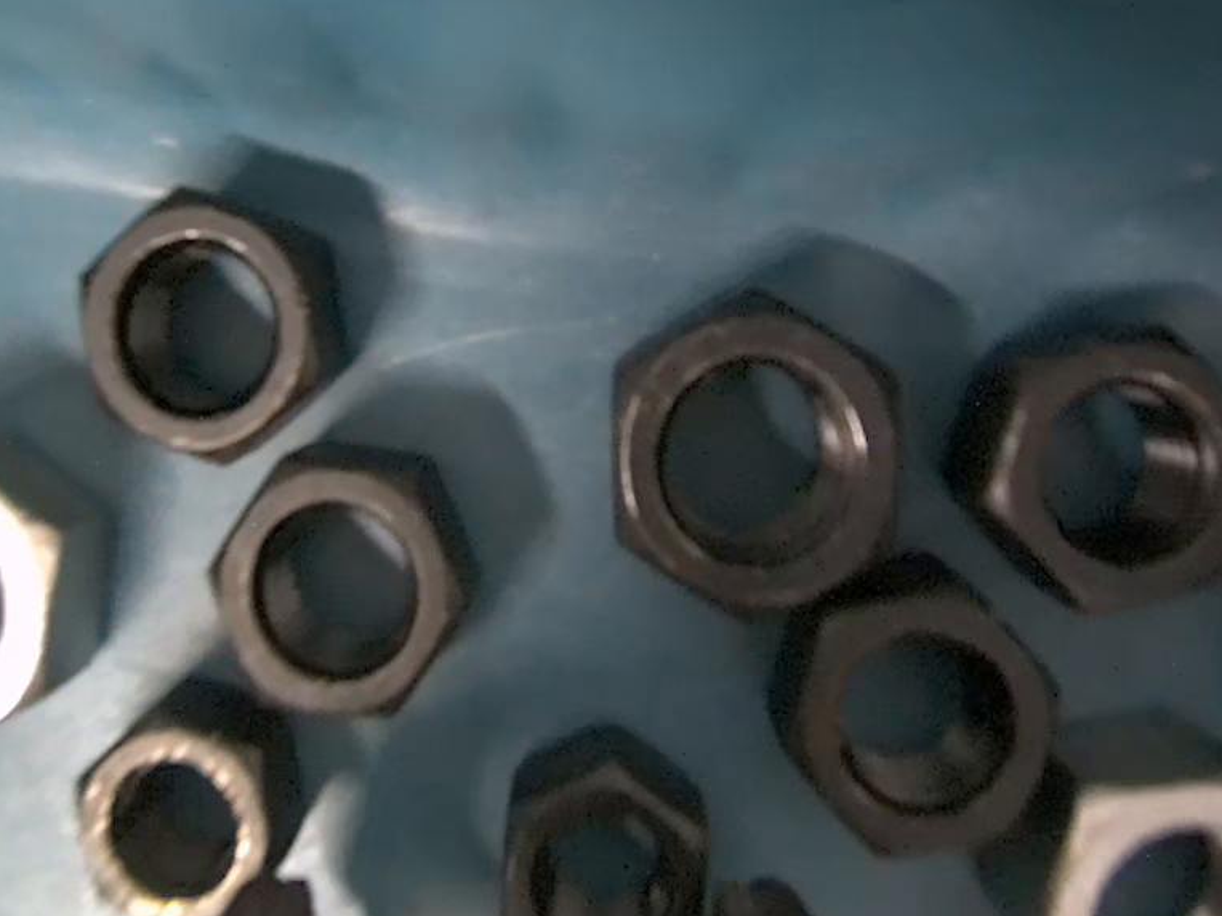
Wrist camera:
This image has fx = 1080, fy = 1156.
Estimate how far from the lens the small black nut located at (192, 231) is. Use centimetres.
9
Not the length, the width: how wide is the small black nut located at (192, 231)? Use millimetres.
22
